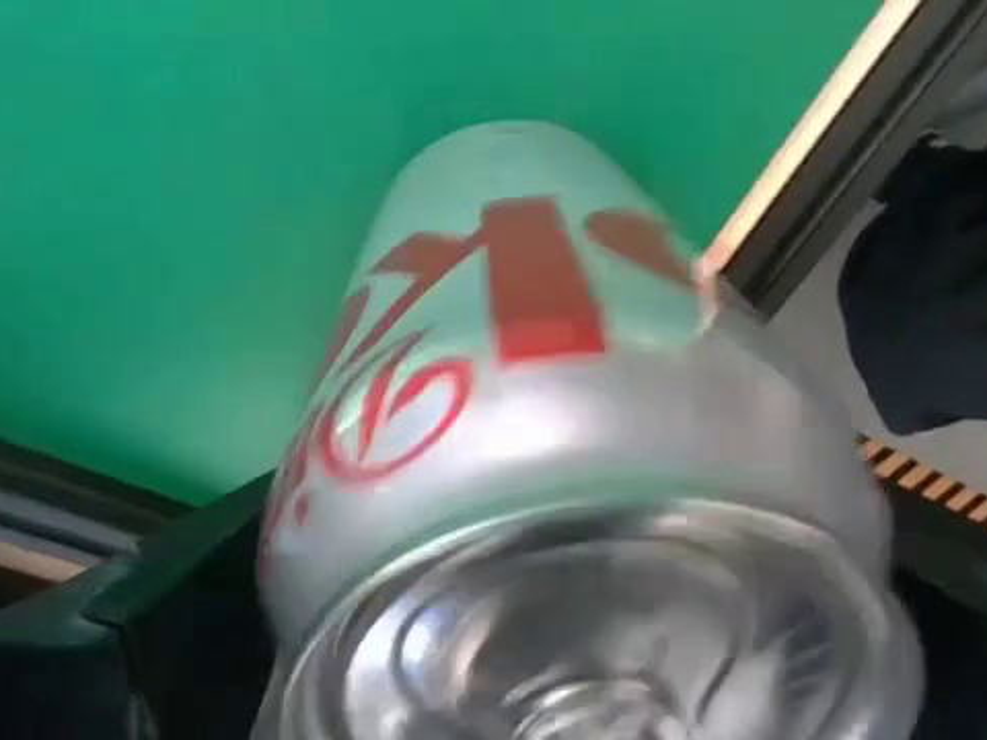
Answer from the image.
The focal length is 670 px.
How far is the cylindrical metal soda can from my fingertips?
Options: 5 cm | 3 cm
5 cm
